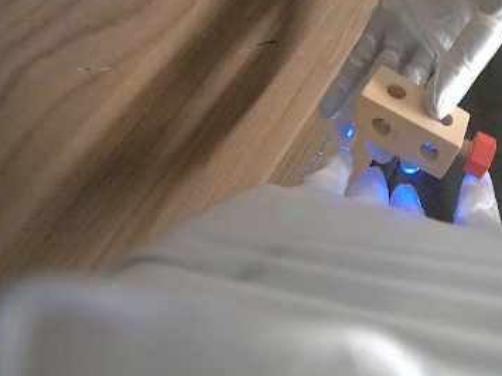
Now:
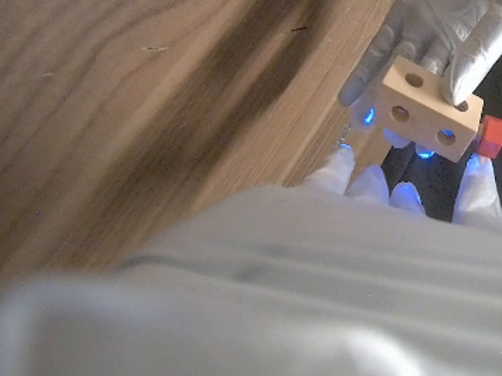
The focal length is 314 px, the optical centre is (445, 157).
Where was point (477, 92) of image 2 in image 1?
[461, 105]
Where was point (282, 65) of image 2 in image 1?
[248, 80]
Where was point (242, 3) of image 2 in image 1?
[200, 17]
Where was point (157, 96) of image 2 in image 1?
[99, 120]
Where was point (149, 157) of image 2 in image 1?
[91, 186]
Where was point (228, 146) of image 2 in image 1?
[188, 167]
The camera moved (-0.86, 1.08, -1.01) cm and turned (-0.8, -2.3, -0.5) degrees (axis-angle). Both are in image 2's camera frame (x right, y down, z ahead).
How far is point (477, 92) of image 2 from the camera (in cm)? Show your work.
In image 1: (461, 105)
Lens distortion: small
Corrected for the turn = (461, 105) rotated by (0.8, 2.3, 0.5) degrees = (474, 101)
Shift in y = 101 - 92 = 9 px, too small to triangulate
Estimated depth ≈ 78.5 cm
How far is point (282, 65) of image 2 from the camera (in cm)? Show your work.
In image 1: (248, 80)
Lens distortion: small, but non-square pixels can throw off triangulation
Estimated depth ≈ 27.6 cm
